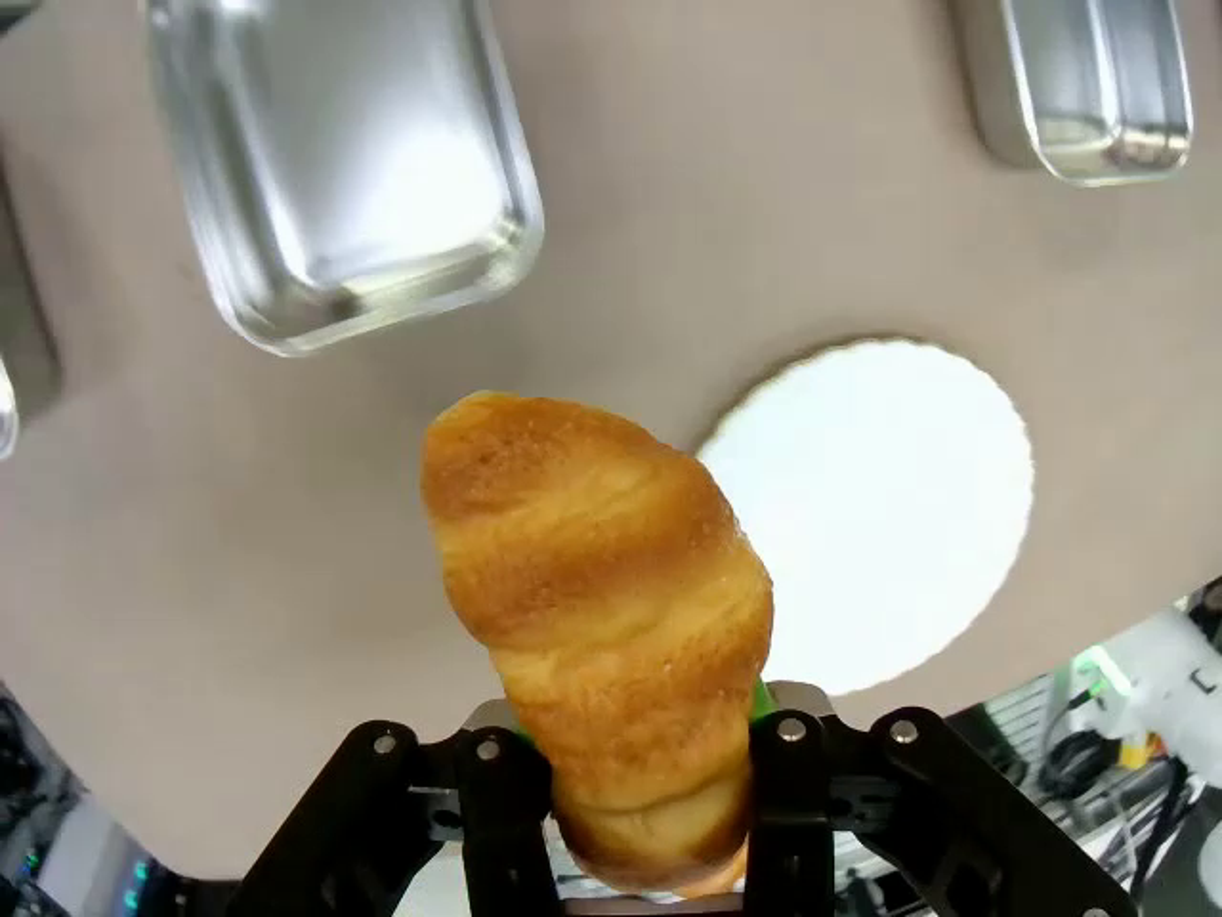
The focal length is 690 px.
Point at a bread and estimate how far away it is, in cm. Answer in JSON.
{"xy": [608, 581], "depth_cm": 10.2}
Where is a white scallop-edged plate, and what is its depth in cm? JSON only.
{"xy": [875, 472], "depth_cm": 35.2}
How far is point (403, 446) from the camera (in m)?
0.325
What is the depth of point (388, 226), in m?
0.275
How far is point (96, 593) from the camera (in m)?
0.336
